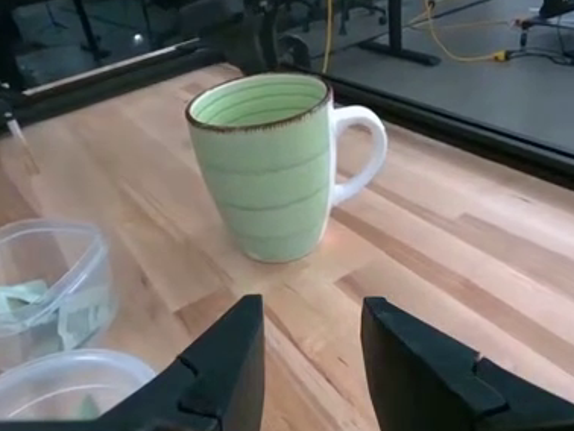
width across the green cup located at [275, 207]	12 centimeters
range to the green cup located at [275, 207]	30 centimeters
